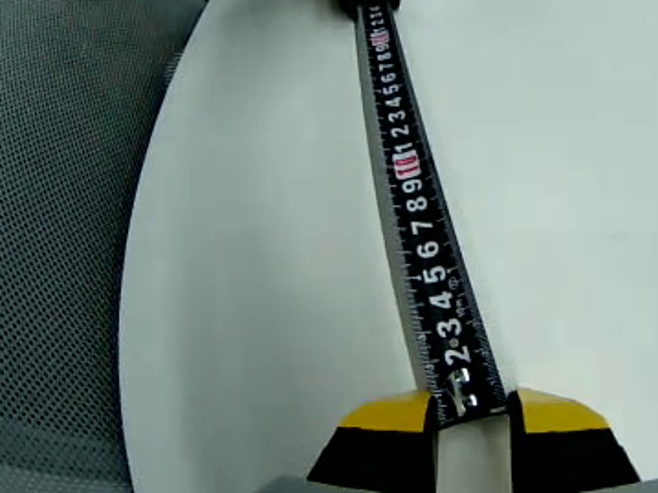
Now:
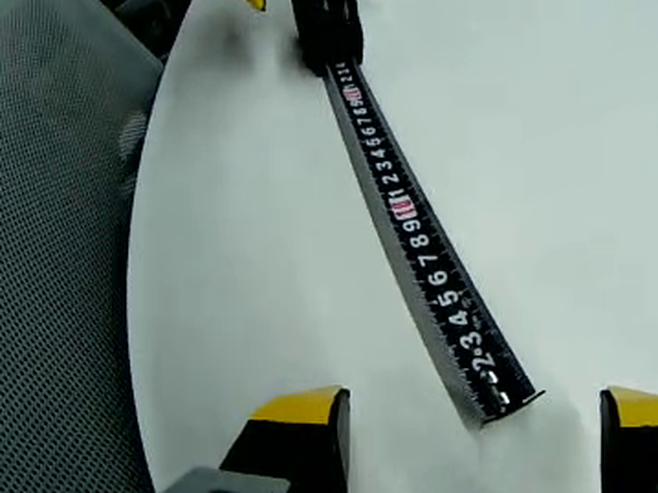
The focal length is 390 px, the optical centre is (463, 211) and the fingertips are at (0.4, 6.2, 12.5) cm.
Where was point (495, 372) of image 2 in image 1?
[469, 370]
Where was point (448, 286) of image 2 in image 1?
[437, 261]
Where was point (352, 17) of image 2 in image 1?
out of view
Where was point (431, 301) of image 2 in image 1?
[414, 276]
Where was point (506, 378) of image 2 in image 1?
[478, 379]
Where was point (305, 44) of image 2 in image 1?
out of view
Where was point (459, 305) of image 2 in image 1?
[444, 284]
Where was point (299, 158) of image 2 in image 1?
[320, 103]
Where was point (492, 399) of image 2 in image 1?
[455, 401]
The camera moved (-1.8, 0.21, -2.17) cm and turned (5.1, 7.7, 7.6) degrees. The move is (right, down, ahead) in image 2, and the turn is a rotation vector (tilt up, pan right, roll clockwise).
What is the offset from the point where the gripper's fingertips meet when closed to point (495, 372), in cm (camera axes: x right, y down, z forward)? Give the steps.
In image 1: (469, 370)
Lens distortion: small
Without the rotation = (469, 370) rotated by (-5.1, -7.7, -7.6) degrees = (440, 414)
Parallax in x = 440 - 495 = -55 px
Pixels from centre = 440 - 463 = -23 px
Depth = (focal length · move right - pixels from centre · move ahead) / parallax = (390 · (-1.8) - (-23) · (-2.17)) / (-55) = (-702 - 49.91) / (-55) = -751.91 / (-55) = 13.7 cm
Right of the camera ≈ 1.2 cm
Down from the camera ≈ 6.1 cm
From the fingertips = (right, down, depth) - fingertips = (1.2, 6.1, 13.7) - (0.4, 6.2, 12.5) = (0.8, -0.1, 1.2) cm
Between the fingers? maybe
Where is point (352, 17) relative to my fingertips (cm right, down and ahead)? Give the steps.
In image 1: out of view, so can't triangulate
Estimated depth ≈ 24.1 cm
Right of the camera ≈ -7.7 cm
Down from the camera ≈ -13.6 cm
From the fingertips = (right, down, depth) - fingertips = (-7.7, -13.6, 24.1) - (0.4, 6.2, 12.5) = (-8.1, -19.8, 11.6) cm
Between the fingers? no
